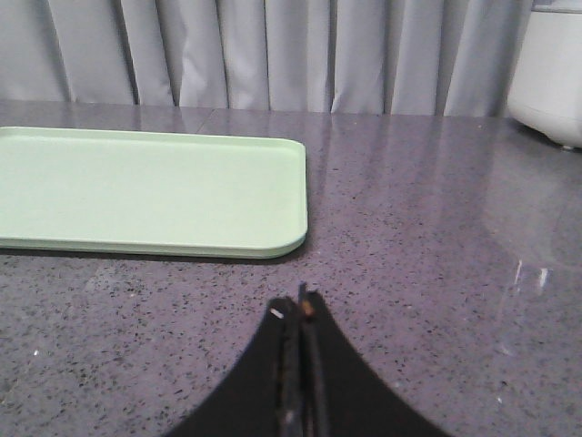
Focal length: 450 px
is the green tray near [137, 192] nearer to camera compared to the white appliance near [551, 74] Yes
Kindly provide the distance between the white appliance near [551, 74] and the green tray near [137, 192]. Round it. Roughly 0.51 m
I need to know which of the spot at pixel [403, 243] and the spot at pixel [121, 151] is farther from the camera. The spot at pixel [121, 151]
Is the spot at pixel [135, 292] in excess of 0.6 m from the lens? No
Which of these is closer to the viewer: the spot at pixel [367, 394] or the spot at pixel [274, 112]? The spot at pixel [367, 394]
Say whether the spot at pixel [43, 81] is located less than 1 m from the camera that shot this. Yes
The spot at pixel [43, 81] and the spot at pixel [121, 151]: distance? Round it. Roughly 0.35 m
The spot at pixel [175, 96] is how far from the camera? Round it. Roughly 0.75 m
